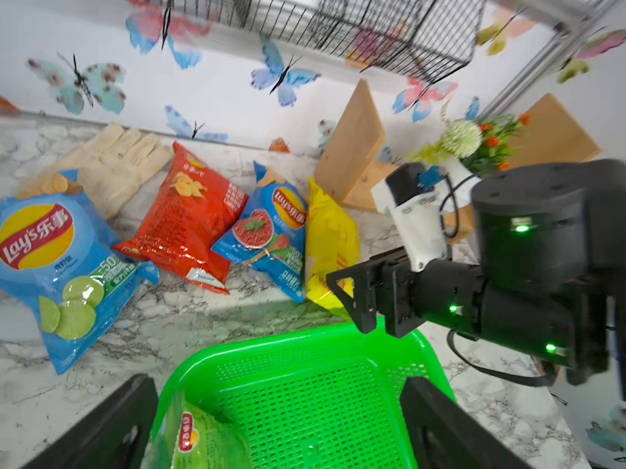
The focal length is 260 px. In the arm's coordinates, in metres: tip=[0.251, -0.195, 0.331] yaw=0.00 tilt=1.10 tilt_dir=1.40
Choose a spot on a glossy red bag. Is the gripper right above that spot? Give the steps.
Glossy red bag: pixel (190, 219)
Where the gripper would land: (199, 421)
Gap right in the picture ~ -0.059 m
Gap up in the picture ~ 0.231 m
Picture right, in the arm's axes = (cos(yaw), sin(yaw)) = (cos(0.00), sin(0.00)) = (1.000, 0.000)
Picture up, in the arm's axes = (-sin(yaw), cos(yaw)) = (0.000, 1.000)
Move = gap right * picture right + gap up * picture up = -0.059 * (1.000, 0.000) + 0.231 * (0.000, 1.000) = (-0.059, 0.231) m
Goal = tip + move = (0.251, -0.195) + (-0.059, 0.231) = (0.192, 0.036) m
Distance to move = sqrt((-0.059)**2 + 0.231**2) = 0.238 m
Lined up (within 0.02 m)? 0.238 >= 0.02, so no
